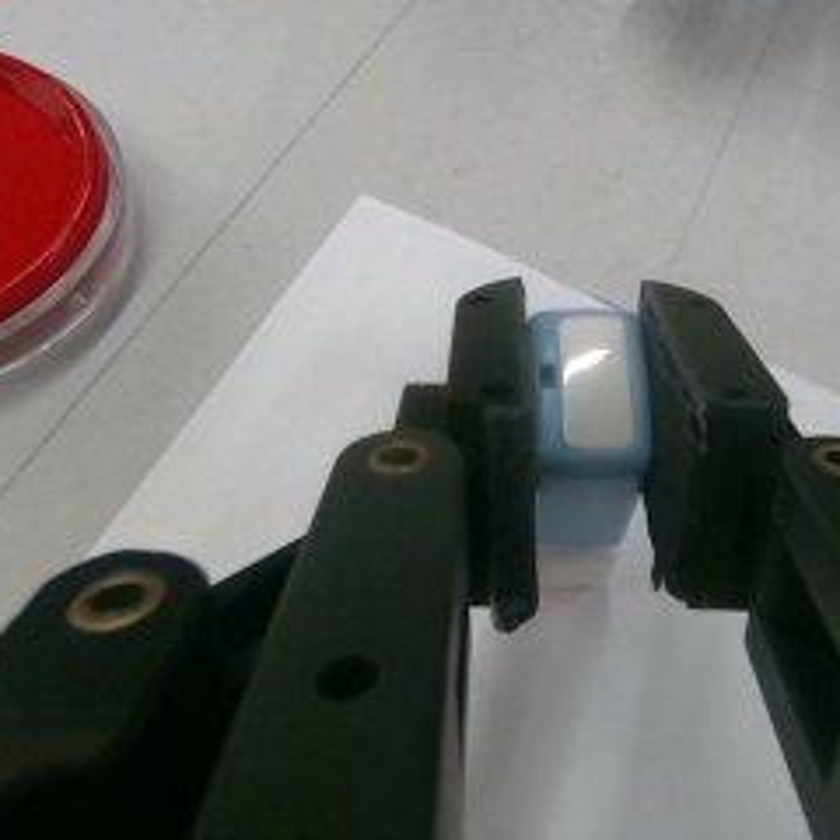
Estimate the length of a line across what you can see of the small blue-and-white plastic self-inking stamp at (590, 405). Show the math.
True size ≈ 3.6 cm
Edges: (587, 309), (595, 547)
Size in pixels = √((595 − 587)² + (547 − 309)²) = 238 px
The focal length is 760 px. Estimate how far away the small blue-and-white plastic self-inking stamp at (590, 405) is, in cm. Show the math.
Depth = focal length × true size / size in pixels = 760 × 3.6 / 238 = 11.5 cm
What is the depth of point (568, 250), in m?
0.171
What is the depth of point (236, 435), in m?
0.141
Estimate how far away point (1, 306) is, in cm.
13.2
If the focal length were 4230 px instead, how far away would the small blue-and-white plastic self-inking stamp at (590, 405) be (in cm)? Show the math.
Depth = focal length × true size / size in pixels = 4230 × 3.6 / 238 = 64.0 cm
